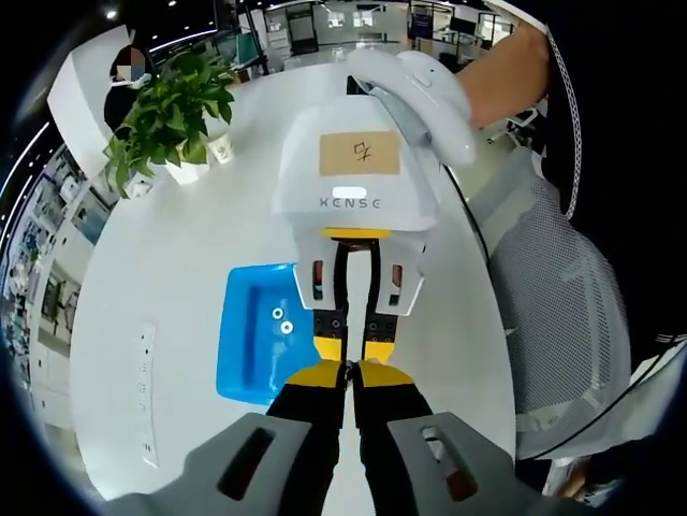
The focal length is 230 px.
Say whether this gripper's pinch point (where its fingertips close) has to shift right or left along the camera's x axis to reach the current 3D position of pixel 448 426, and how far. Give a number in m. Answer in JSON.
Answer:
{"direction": "right", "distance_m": 0.025}

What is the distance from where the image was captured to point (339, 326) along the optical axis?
0.151m

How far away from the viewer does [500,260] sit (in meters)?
0.319

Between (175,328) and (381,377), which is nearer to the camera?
(381,377)

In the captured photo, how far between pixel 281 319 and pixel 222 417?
175 mm

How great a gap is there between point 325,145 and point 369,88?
3.2 cm

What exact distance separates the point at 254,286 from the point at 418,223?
0.291 meters

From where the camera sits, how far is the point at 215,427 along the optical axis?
0.212m

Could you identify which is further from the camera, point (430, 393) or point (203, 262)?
point (203, 262)

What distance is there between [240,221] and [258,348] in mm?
238

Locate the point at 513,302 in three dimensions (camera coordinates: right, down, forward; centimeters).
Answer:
(25.3, 6.6, 27.3)

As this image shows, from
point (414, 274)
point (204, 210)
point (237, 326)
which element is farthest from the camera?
point (204, 210)

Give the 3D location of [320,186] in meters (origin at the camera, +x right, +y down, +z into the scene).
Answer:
(-0.008, -0.023, 0.068)

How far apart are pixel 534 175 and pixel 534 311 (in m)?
0.197

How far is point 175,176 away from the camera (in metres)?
0.467

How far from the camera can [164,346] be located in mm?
273

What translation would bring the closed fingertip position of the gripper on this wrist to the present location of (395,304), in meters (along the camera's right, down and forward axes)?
(0.028, -0.029, 0.028)

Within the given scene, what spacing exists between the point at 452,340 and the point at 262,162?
0.526 m

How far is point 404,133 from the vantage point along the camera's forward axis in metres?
0.068

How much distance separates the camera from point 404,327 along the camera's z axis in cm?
27.3

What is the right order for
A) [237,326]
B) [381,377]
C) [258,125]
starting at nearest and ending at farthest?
1. [381,377]
2. [237,326]
3. [258,125]

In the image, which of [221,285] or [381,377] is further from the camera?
[221,285]

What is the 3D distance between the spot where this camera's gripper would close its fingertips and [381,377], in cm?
3.0

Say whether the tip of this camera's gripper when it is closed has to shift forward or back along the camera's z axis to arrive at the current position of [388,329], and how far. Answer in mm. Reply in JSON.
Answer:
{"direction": "forward", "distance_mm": 31}

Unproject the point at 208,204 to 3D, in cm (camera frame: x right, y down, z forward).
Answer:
(-31.0, -12.2, 42.8)

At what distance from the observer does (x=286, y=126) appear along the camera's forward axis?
57.1 cm

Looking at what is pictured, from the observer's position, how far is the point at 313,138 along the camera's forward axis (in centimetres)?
6.8
